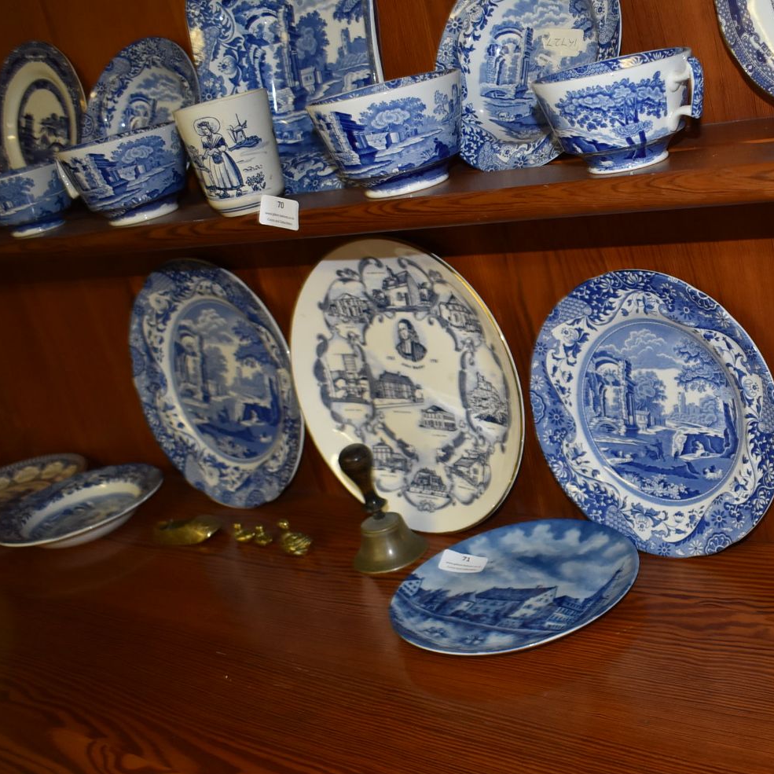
Q: Length of the blue and white teacup seen at (622,106) (longest side)?
A: approx. 114 millimeters
